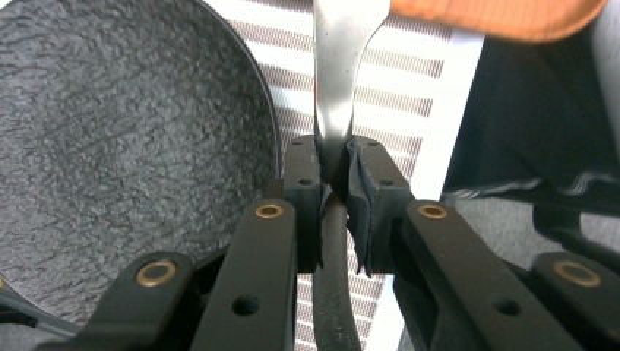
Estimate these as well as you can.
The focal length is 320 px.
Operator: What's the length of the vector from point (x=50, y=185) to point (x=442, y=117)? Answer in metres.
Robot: 0.245 metres
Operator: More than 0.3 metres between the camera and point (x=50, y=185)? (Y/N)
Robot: N
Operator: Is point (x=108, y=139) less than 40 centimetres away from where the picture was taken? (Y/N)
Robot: Y
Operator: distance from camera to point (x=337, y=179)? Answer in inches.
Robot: 3.8 inches
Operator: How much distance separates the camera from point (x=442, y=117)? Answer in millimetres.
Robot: 180 millimetres
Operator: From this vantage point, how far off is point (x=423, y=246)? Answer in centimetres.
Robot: 6.5 centimetres
